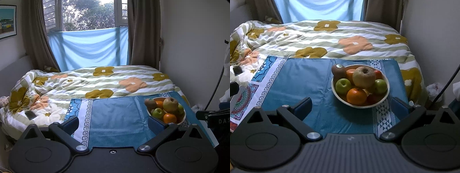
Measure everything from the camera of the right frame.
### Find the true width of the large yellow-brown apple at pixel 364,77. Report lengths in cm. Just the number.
7.2

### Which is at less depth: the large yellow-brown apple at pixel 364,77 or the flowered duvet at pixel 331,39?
large yellow-brown apple

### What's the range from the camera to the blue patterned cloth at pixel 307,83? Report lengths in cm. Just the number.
46.7

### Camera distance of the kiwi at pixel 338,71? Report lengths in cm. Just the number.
42.6

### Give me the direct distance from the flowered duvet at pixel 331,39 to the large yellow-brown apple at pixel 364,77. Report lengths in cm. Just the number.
78.9

